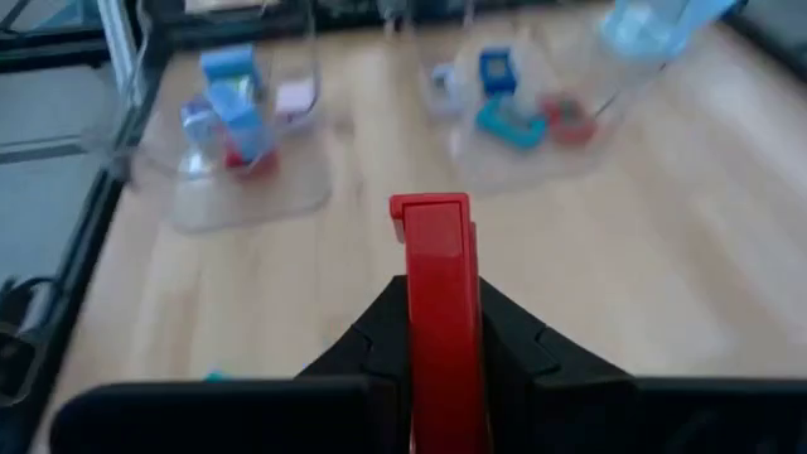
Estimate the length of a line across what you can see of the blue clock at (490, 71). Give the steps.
True size ~ 3.7 cm
Edge pixels: (479, 73), (512, 69)
Size in the image = sqrt((512 - 479)**2 + (73 - 69)**2) = 33 px
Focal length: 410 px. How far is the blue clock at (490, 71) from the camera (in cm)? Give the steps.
Distance from the camera = focal length * true size / size in the image = 410 * 3.7 / 33 = 46.0 cm
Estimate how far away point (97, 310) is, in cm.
32.2
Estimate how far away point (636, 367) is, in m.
0.276
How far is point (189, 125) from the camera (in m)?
0.408
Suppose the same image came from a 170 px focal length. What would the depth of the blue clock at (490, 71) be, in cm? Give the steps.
Distance from the camera = focal length * true size / size in the image = 170 * 3.7 / 33 = 19.1 cm
